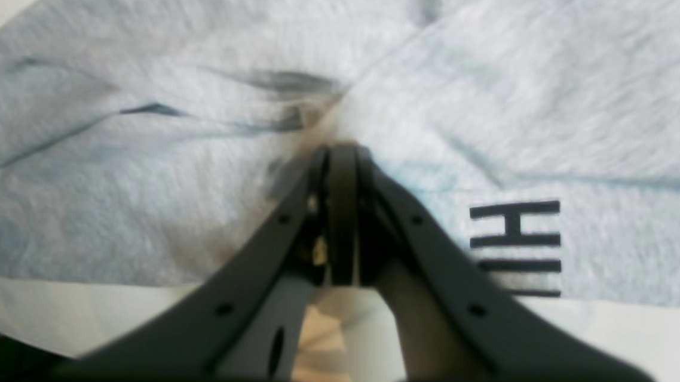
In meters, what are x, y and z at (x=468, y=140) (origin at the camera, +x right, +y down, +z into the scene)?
(0.052, -0.021, 0.132)

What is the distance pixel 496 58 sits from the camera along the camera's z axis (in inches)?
4.85

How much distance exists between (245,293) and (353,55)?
11.2cm

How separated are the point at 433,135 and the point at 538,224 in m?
0.058

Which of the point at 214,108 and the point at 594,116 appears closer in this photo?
the point at 594,116

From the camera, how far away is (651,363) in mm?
137

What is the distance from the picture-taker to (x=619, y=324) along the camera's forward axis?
0.447 feet

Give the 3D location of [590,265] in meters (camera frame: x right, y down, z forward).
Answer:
(0.105, 0.031, 0.133)

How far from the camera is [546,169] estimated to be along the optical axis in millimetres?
127

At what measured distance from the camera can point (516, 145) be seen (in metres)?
0.128

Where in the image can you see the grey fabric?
(146,187)

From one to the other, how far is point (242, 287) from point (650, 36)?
0.152 meters

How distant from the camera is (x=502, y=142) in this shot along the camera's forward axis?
0.129 m

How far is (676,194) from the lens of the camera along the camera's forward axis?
0.118m

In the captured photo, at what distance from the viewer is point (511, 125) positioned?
127 millimetres

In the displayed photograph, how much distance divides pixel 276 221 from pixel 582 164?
118 millimetres
